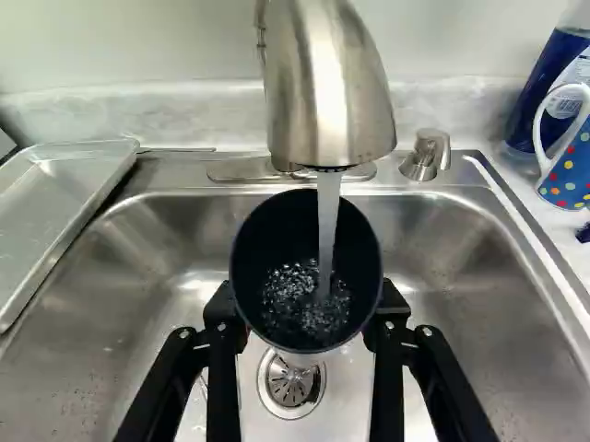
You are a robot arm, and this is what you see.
3D distance between the point at (111, 220) and the point at (401, 213)	41.2 cm
spatial distance the point at (446, 94) to the point at (120, 125)	52.7 cm
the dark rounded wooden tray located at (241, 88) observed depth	Dark rounded wooden tray not visible
dark cup (x, y)	(247, 261)
